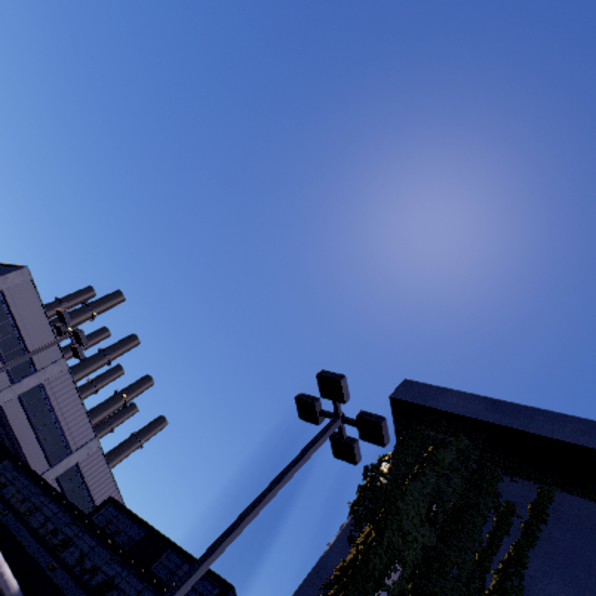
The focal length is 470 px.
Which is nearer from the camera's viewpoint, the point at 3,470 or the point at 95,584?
the point at 95,584

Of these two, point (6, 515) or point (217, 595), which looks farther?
point (6, 515)

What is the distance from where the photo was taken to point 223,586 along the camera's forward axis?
21854mm

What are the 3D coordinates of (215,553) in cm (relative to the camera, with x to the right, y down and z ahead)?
(-154, 457, 858)

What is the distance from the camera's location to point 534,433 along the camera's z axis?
883cm

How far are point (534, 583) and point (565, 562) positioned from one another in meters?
0.64

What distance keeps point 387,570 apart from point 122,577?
16.8m

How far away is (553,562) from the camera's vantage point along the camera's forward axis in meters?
7.86

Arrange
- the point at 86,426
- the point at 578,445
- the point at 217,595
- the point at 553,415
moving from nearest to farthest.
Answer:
the point at 578,445, the point at 553,415, the point at 217,595, the point at 86,426

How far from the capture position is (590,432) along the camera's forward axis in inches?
340

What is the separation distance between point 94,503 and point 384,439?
39.1 m

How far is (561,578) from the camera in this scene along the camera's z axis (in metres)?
7.62

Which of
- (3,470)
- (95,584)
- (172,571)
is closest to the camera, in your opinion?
(95,584)

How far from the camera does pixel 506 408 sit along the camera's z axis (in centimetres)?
954

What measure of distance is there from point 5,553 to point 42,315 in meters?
18.9

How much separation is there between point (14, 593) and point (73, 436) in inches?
891

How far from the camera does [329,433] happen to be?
11164mm

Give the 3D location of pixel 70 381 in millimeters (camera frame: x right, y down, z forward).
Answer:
(-19159, 6917, 38080)

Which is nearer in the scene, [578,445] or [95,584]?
[578,445]

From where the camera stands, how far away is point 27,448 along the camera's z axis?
35.8 metres

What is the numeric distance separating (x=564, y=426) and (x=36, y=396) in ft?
124

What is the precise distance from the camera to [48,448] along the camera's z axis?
37.3 m

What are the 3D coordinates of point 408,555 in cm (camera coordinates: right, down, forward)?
(165, 398, 774)
